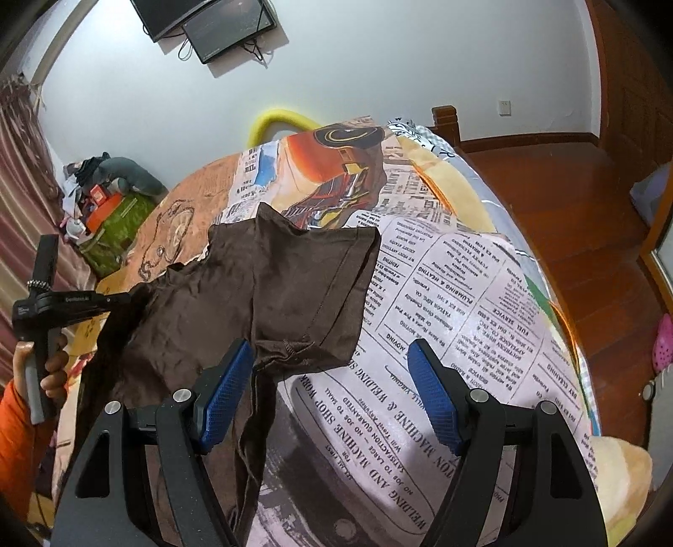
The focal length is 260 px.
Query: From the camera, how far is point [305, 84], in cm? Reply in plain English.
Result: Looking through the camera, point [305, 84] is about 100.0cm away.
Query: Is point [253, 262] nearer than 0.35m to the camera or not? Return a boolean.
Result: true
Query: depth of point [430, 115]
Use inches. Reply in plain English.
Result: Looking through the camera, point [430, 115] is about 43.8in away.
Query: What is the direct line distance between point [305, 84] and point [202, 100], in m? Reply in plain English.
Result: Straight-line distance, point [305, 84] to point [202, 100]: 0.548m.
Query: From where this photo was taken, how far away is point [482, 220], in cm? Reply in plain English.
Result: The distance from the camera to point [482, 220] is 26.0cm.
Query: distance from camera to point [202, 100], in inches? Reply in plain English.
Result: The estimated depth of point [202, 100] from the camera is 39.7in.
